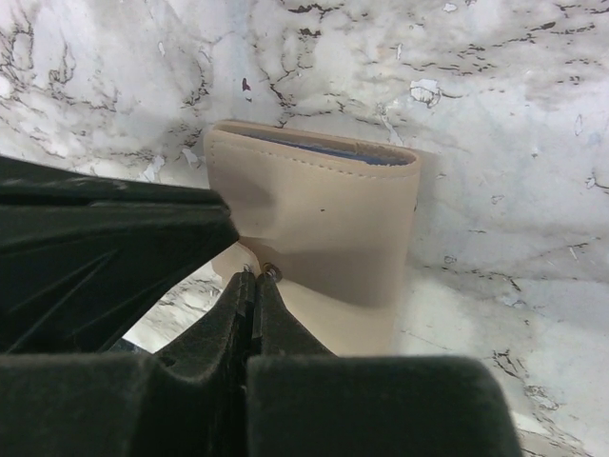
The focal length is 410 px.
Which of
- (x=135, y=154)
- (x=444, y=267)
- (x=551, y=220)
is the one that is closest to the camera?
(x=551, y=220)

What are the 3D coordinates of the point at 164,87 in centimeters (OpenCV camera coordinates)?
(-5.7, -5.7, 16.3)

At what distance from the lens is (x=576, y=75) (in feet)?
0.335

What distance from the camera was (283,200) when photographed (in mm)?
132

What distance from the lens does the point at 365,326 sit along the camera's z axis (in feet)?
0.499

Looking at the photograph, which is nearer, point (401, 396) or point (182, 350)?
point (401, 396)

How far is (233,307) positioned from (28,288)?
5.4 cm

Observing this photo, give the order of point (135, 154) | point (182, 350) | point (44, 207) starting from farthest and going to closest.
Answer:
1. point (135, 154)
2. point (44, 207)
3. point (182, 350)

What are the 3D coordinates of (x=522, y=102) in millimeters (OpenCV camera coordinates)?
(56, -32, 110)

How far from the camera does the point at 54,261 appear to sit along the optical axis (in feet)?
0.329

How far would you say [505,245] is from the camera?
0.131 meters

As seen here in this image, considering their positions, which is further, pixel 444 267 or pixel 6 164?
pixel 444 267

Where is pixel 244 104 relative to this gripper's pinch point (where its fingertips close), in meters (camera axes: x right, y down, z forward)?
(-0.005, -0.065, 0.001)

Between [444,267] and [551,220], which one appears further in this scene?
[444,267]

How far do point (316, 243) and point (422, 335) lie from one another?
0.065m

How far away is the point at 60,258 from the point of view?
0.330 feet

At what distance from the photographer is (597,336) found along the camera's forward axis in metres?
0.133

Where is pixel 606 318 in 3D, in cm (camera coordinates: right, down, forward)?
(8.9, 2.7, 12.9)

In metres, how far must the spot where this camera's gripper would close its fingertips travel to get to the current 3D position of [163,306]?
0.135

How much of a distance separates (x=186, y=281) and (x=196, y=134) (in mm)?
94

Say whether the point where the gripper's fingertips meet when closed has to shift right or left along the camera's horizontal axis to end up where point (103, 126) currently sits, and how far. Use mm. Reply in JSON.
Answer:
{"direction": "left", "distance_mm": 81}

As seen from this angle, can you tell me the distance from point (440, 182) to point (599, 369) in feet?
0.261

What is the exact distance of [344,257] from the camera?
13.4 centimetres

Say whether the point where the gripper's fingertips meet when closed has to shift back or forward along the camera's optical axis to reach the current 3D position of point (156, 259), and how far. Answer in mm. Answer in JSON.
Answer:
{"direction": "back", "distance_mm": 29}

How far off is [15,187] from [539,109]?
136 millimetres

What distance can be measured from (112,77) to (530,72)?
0.515ft

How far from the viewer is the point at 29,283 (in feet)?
0.331
